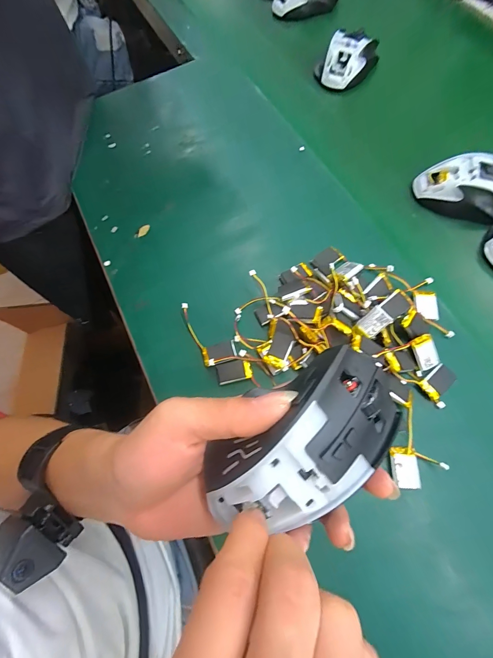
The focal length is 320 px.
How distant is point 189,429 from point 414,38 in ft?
2.755

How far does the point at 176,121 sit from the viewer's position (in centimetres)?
45.2

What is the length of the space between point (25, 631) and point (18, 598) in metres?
0.023

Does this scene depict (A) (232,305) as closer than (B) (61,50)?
Yes

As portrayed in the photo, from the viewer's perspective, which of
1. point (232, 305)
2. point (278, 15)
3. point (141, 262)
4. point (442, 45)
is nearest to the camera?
point (232, 305)

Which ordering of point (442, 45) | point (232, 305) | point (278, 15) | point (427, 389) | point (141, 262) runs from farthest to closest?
point (442, 45) → point (278, 15) → point (141, 262) → point (232, 305) → point (427, 389)

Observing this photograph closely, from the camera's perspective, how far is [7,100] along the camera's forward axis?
327mm

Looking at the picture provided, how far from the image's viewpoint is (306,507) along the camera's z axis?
0.504ft

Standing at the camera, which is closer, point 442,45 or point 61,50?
point 61,50

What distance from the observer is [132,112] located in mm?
467

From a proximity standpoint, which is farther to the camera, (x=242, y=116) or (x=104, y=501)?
(x=242, y=116)

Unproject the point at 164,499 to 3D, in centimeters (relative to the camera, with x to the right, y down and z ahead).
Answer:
(-4.4, 9.1, 17.1)

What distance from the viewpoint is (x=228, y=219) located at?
1.283ft

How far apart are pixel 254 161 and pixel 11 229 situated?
1.054 ft

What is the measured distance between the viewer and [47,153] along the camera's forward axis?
0.383 meters

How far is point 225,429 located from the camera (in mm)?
151

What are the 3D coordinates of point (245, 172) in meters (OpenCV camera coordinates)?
(-0.001, -0.204, 0.418)

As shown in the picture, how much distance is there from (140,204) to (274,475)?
377mm

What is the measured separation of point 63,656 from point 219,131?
1.844 feet

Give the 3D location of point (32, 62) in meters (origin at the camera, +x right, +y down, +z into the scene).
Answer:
(-0.226, -0.281, 0.336)

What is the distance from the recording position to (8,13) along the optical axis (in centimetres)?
28.9

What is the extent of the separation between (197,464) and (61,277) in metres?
0.462

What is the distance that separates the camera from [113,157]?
0.443m
